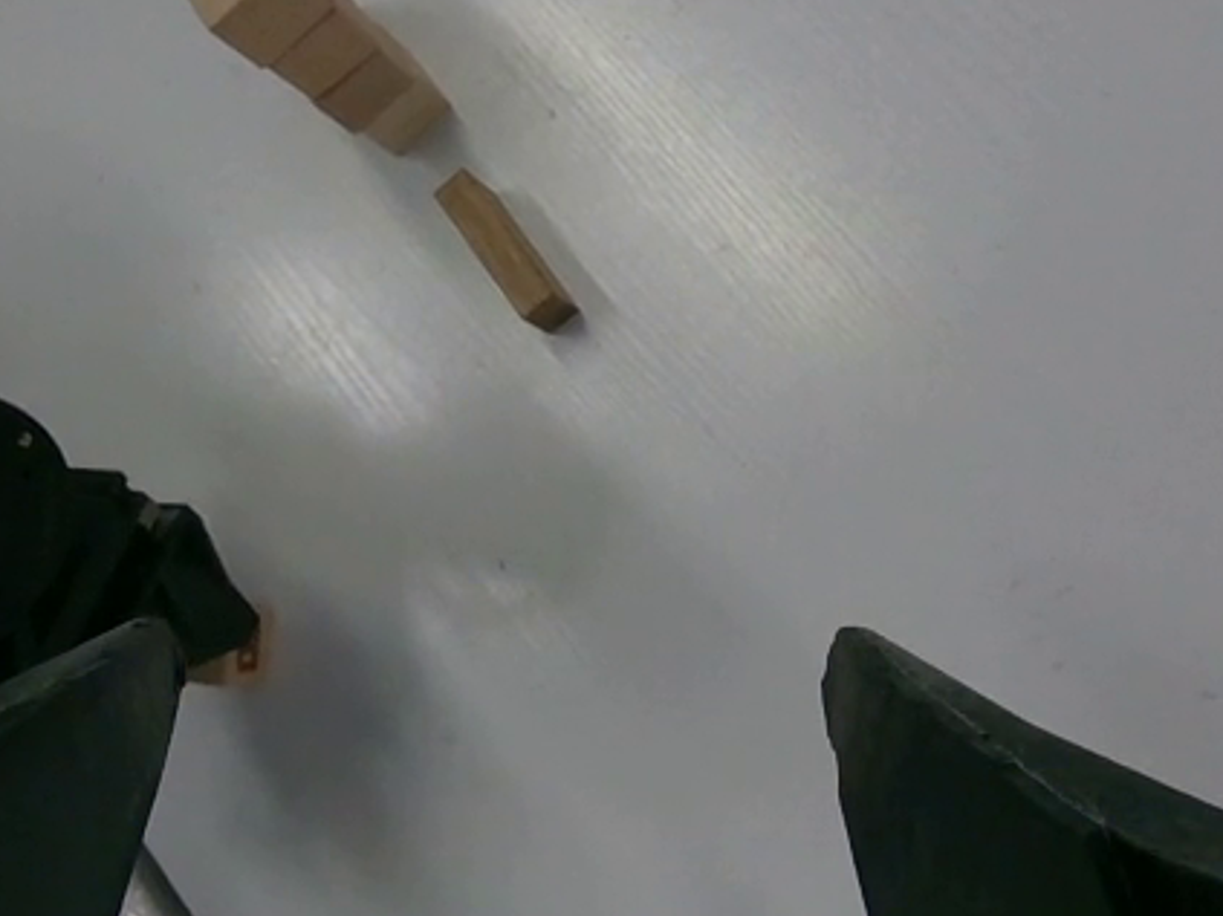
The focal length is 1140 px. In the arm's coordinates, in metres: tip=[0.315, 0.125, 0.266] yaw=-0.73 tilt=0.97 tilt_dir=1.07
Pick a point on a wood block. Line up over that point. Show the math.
Wood block: at (498, 241)
Going straight down, the gripper lands at: (769, 601)
Gap right in the image ≈ -0.087 m
Gap up in the image ≈ 0.125 m
Image right, in the arm's axes = (cos(yaw), sin(yaw)) = (cos(-0.73), sin(-0.73)) = (0.745, -0.667)
Image up, in the arm's axes = (-sin(yaw), cos(yaw)) = (0.667, 0.745)
Move = gap right · image right + gap up · image up = -0.087 · (0.745, -0.667) + 0.125 · (0.667, 0.745) = (0.019, 0.151) m
New position = tip + move = (0.315, 0.125) + (0.019, 0.151) = (0.334, 0.276) m
Length of the move = √(0.019² + 0.151²) = 0.152 m
Lined up before moving (within 0.02 m)? 0.152 ≥ 0.02, so no
